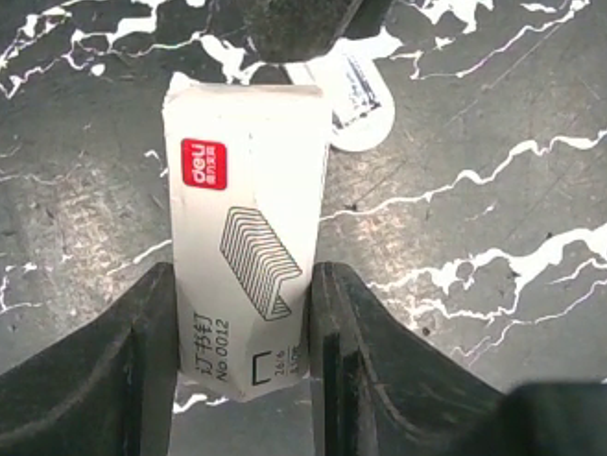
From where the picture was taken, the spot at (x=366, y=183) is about 10.1 inches away.
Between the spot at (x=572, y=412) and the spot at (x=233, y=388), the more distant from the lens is the spot at (x=233, y=388).
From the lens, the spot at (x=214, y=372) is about 5.4 inches away.
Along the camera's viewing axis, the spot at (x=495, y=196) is 10.2 inches out.
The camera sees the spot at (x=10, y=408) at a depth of 2.9 inches.
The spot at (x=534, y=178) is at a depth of 10.2 inches.
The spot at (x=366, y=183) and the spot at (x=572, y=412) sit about 8.8 inches from each other.
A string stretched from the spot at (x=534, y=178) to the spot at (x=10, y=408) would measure 8.7 inches.
